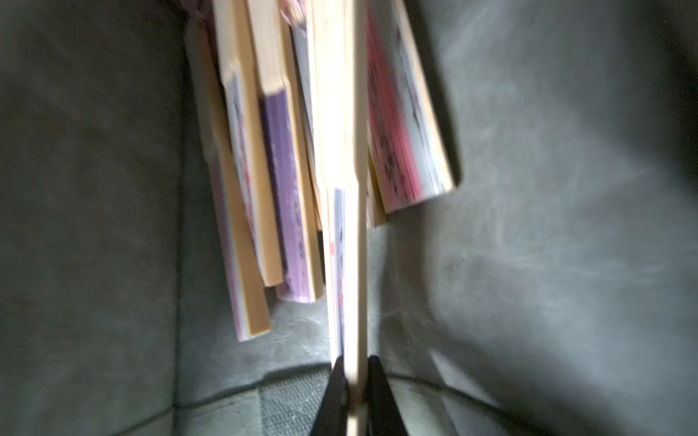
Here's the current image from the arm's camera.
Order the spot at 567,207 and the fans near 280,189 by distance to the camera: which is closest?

spot at 567,207

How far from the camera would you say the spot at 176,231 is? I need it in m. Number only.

0.157

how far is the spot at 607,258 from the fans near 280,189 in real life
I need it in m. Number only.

0.133

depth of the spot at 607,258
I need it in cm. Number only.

7.7

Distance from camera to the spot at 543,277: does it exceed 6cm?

yes

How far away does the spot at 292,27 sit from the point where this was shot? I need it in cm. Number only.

12.4

